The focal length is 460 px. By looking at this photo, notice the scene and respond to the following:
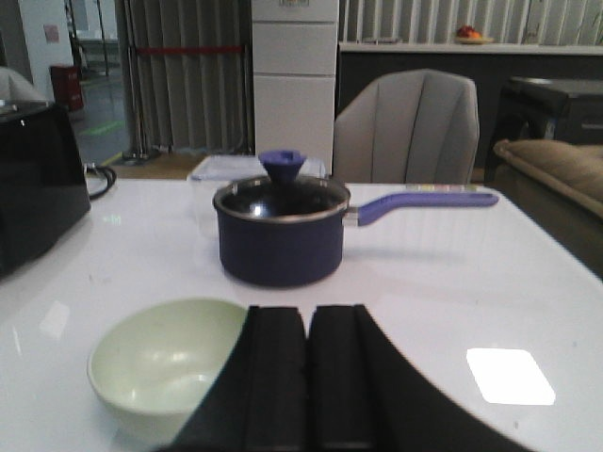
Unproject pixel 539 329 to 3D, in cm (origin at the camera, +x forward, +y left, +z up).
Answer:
(50.5, -26.0, -12.3)

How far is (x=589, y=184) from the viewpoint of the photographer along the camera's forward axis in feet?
4.155

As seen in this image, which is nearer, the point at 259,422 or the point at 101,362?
the point at 259,422

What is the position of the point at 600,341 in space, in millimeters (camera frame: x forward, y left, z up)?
(485, -314, -131)

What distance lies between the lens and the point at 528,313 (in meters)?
0.533

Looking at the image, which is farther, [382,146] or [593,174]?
[382,146]

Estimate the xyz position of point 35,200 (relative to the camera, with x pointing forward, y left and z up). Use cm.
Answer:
(60.6, 34.1, 2.0)

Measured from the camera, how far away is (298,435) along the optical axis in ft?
0.246

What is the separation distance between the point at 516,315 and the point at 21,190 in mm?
608

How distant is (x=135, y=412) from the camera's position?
313mm

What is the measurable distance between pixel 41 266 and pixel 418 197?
498 millimetres

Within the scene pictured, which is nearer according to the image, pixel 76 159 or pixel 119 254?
pixel 119 254

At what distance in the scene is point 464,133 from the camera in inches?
55.42

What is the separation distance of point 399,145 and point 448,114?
20.4 cm

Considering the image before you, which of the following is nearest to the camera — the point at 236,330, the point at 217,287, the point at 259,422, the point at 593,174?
the point at 259,422

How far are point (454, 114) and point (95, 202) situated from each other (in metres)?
1.093

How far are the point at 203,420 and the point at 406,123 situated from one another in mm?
1617

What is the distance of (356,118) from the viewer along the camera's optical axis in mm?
1588

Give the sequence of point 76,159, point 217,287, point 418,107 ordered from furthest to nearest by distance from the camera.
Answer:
1. point 418,107
2. point 76,159
3. point 217,287

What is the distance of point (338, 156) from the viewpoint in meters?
1.609

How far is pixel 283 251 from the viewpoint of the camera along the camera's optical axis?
54.9 centimetres

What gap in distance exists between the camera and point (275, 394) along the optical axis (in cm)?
8.4

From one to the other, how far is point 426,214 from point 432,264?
0.207 metres
